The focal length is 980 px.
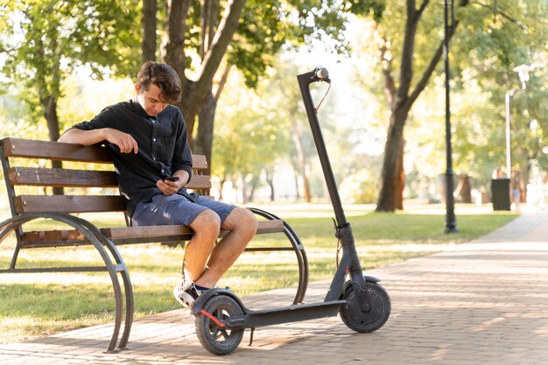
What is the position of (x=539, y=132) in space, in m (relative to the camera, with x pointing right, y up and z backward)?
(12.77, 2.40, -46.91)

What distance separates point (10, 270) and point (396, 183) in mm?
26713

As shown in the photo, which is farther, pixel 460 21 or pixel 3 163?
pixel 460 21

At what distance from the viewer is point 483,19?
79.0 ft

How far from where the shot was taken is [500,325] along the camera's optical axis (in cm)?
642

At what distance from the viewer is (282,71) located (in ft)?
193

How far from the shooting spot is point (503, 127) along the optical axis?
5078cm

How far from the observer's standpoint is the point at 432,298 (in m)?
8.13

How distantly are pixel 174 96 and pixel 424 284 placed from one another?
4312 mm

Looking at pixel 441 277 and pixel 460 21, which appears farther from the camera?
pixel 460 21

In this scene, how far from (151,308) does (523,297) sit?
121 inches

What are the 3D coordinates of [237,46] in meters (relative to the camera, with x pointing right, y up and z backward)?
(-0.77, 2.89, -20.77)

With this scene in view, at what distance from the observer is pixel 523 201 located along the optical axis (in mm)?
53625

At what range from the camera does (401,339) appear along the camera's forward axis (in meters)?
5.85

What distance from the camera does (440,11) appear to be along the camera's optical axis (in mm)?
27984

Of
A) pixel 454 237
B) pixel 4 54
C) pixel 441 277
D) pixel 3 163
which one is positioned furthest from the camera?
pixel 4 54

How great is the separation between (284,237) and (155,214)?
14238 mm

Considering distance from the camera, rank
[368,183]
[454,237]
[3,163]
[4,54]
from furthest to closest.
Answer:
[368,183] → [4,54] → [454,237] → [3,163]

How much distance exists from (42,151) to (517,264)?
7324mm

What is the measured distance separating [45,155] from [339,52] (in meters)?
16.4

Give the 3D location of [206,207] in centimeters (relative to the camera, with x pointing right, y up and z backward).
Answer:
(-41, -15, -592)

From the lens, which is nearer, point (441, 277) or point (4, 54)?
point (441, 277)

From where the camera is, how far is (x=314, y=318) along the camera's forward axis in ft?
18.9
